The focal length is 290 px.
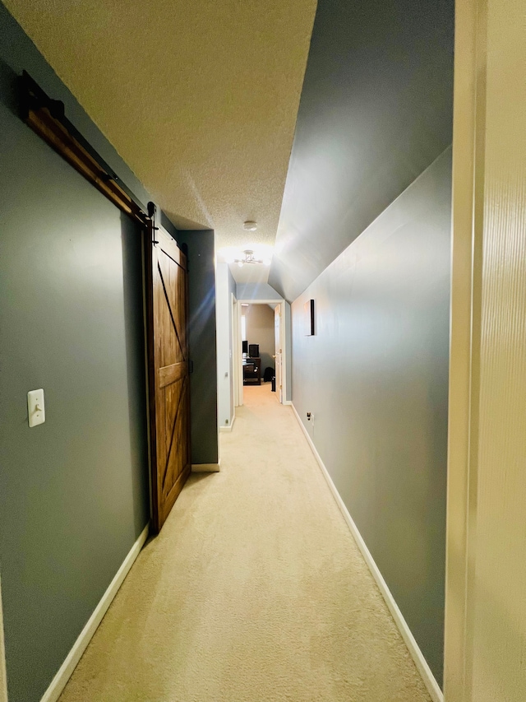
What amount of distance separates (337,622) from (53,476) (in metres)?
1.42

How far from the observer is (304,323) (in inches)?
159

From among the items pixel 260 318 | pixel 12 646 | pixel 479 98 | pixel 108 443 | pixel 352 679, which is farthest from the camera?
pixel 260 318

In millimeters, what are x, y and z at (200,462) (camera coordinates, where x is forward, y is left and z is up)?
(2951, 643, -1142)

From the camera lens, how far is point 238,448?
3.62m

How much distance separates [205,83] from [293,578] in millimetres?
2434

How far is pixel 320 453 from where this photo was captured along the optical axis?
3.04 metres

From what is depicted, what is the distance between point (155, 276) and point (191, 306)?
2.93 feet

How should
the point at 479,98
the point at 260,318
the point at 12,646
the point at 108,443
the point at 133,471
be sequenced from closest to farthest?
the point at 479,98 → the point at 12,646 → the point at 108,443 → the point at 133,471 → the point at 260,318

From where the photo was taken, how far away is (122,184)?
5.46 feet

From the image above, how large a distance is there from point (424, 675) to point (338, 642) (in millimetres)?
332

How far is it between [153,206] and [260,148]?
866 mm

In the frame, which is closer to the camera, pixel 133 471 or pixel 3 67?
pixel 3 67

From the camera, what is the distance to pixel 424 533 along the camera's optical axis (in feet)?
3.70

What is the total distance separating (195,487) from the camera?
8.73 feet

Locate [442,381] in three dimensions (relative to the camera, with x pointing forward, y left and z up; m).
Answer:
(1.01, -0.63, -0.11)

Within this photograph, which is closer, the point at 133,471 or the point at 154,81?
the point at 154,81

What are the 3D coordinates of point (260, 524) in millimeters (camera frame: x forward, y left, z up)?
(2107, 21, -1266)

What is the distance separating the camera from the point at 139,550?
5.99 ft

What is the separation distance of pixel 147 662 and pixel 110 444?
3.02 feet

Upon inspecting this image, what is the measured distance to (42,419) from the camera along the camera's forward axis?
1035 mm

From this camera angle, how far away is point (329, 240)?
224 centimetres

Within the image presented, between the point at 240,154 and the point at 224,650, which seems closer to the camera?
the point at 224,650
